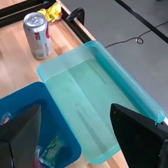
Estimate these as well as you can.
how much further does the gripper need to advance to be level with the teal bin at pixel <107, 102> Answer: 256 millimeters.
What's the lateral misalignment of the teal bin at pixel <107, 102> relative to the jaws? Answer: Right by 103 millimeters.
